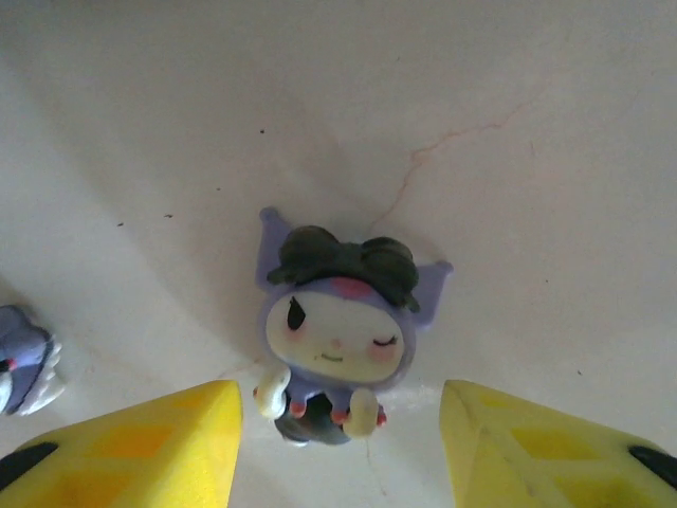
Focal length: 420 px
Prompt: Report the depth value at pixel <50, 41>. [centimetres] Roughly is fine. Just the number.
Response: 11

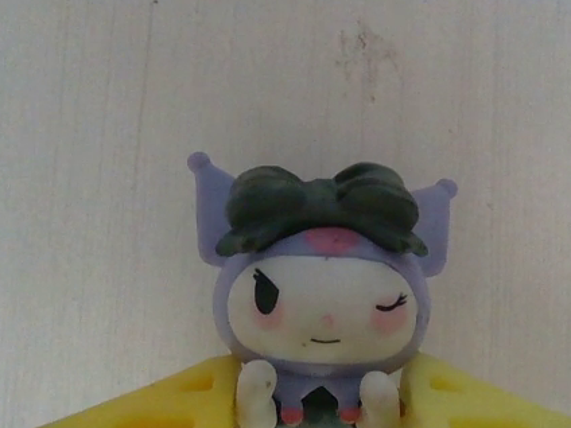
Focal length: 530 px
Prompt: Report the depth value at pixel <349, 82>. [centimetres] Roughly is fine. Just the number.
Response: 12

